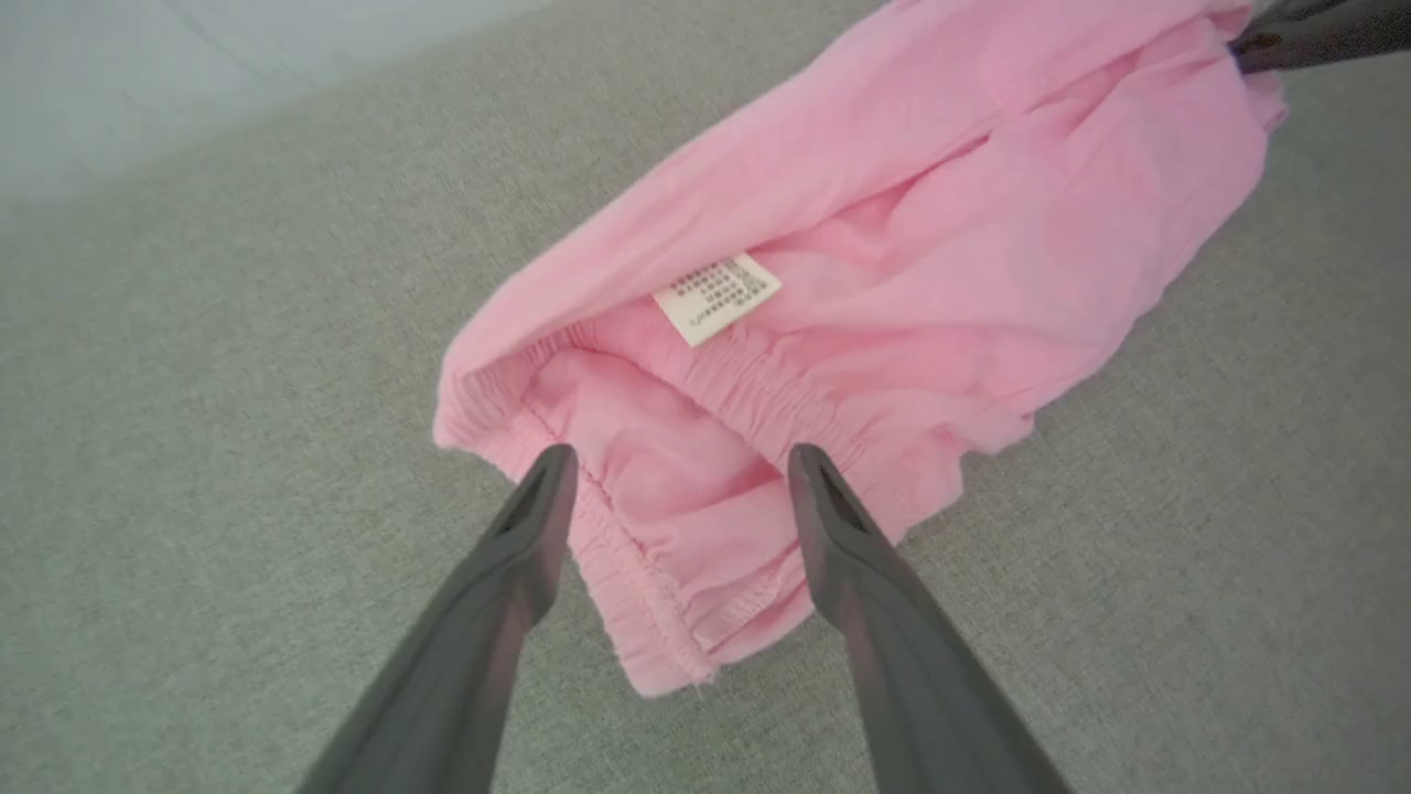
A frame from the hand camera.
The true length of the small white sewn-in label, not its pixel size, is 3.2 cm.
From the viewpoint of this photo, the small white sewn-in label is 15.8 cm away.
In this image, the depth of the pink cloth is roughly 17.6 cm.
